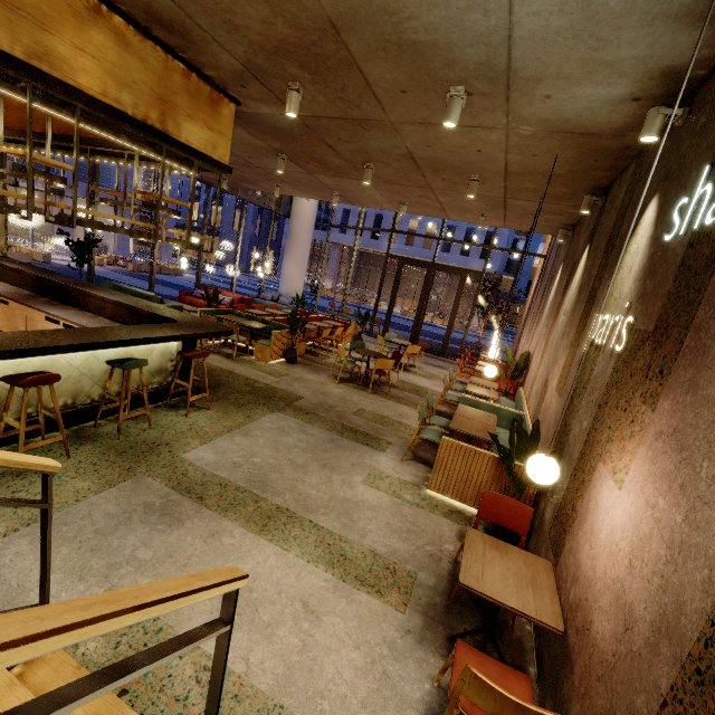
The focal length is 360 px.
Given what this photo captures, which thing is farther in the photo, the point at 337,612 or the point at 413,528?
the point at 413,528

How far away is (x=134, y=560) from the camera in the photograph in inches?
112

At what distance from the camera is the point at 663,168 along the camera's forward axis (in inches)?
128

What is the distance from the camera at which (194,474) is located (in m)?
4.06

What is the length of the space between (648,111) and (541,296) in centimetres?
810

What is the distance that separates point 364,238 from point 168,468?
39.1 metres

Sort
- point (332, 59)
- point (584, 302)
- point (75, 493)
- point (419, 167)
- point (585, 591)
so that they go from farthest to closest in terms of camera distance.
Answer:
point (419, 167) > point (584, 302) > point (332, 59) > point (75, 493) > point (585, 591)

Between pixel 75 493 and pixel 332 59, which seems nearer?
pixel 75 493

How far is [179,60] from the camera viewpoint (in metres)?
4.33

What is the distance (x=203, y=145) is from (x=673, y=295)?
558 centimetres

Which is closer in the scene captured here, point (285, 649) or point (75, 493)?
point (285, 649)

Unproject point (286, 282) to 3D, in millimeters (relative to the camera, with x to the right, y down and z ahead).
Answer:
(-3507, -3728, 17672)

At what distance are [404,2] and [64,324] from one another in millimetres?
6683

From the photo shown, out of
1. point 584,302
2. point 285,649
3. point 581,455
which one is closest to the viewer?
point 285,649

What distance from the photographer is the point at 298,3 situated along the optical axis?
300 cm

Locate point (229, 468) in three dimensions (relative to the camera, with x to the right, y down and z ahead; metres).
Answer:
(-1.54, 1.34, 4.30)

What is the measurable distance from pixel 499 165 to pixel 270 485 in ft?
18.6

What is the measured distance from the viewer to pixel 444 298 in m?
45.5

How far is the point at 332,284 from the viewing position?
43594 mm

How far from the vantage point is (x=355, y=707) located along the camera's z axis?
7.23 feet

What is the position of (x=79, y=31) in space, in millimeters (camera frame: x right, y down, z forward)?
(-2659, -3119, 3424)

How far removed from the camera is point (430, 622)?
2.88m

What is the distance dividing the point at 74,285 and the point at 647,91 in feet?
29.1
